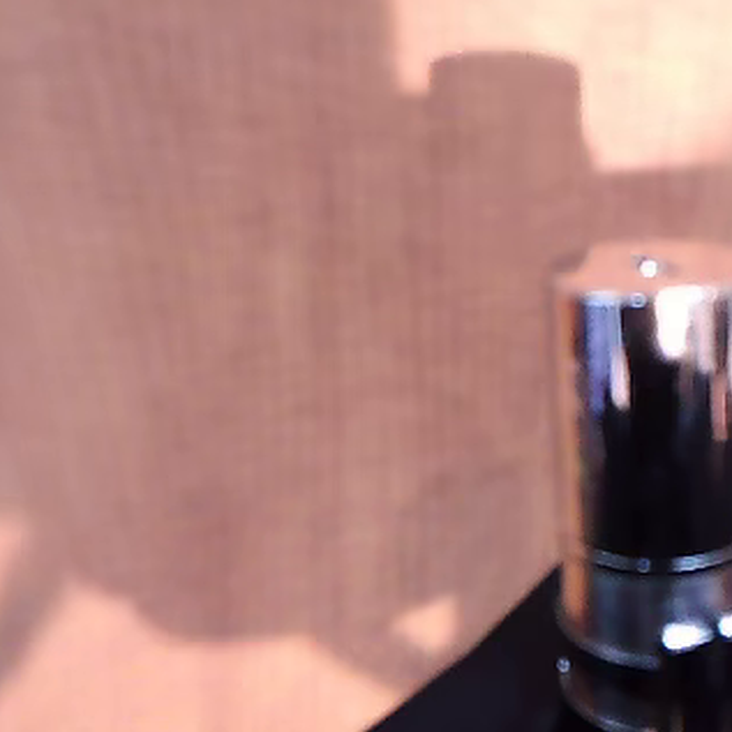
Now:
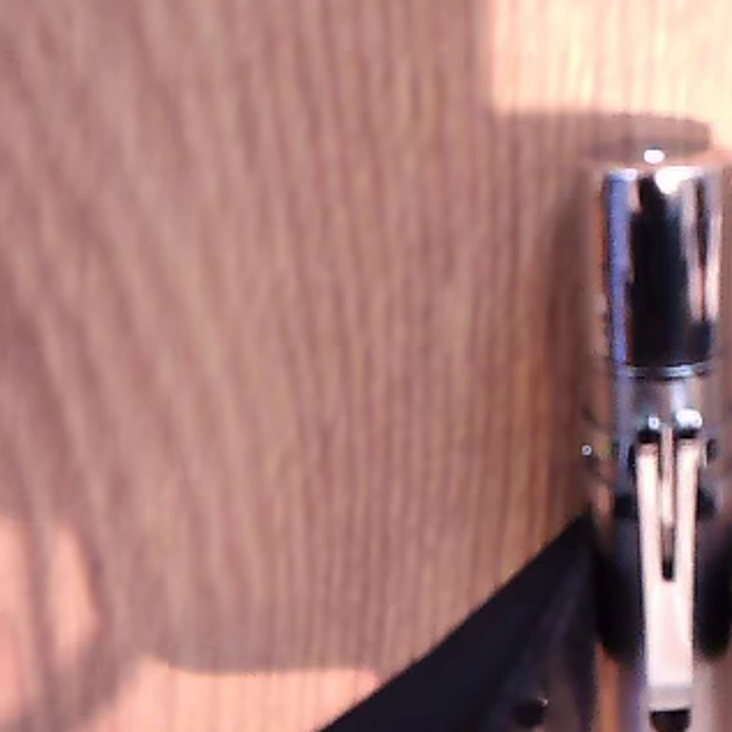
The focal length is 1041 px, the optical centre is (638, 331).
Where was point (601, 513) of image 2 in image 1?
moved
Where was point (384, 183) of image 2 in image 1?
[193, 156]
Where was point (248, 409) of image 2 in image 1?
[77, 386]
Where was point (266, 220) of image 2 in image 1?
[79, 197]
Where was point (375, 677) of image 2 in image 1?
[228, 646]
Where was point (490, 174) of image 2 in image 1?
[298, 143]
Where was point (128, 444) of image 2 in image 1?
out of view
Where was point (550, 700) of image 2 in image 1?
on the gripper
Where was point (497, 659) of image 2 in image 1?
on the gripper
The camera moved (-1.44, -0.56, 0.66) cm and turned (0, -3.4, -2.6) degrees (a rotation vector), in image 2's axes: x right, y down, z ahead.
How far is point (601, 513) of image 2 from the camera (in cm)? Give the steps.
Same point in image 1: it moved, so can't triangulate
Depth by eye: about 11.5 cm
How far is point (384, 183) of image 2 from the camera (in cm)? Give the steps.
Same point in image 1: (193, 156)
Lens distortion: small
Corrected for the turn = (193, 156) rotated by (0, 3.4, 2.6) degrees = (272, 142)
Disparity in x = 272 - 384 = -112 px
Pixels from centre = 272 - 638 = -366 px
Depth = (focal length * move right - pixels from centre * move ahead) / disparity = (1041 * (-1.44) - (-366) * 0.66) / (-112) = (-1499.04 - (-241.56)) / (-112) = -1257.48 / (-112) = 11.2 cm
